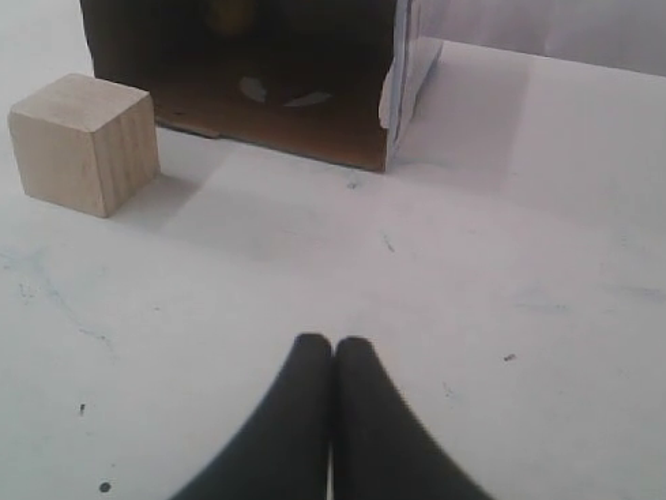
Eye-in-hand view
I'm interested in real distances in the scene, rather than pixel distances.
<question>Let me check the distance from pixel (81, 333) to pixel (540, 398).</question>
<answer>9.0 inches</answer>
<question>At what distance from the camera does pixel (204, 241) appear?</question>
<answer>16.0 inches</answer>
<question>Please report the distance between the lens and pixel (258, 390).</question>
<answer>12.7 inches</answer>
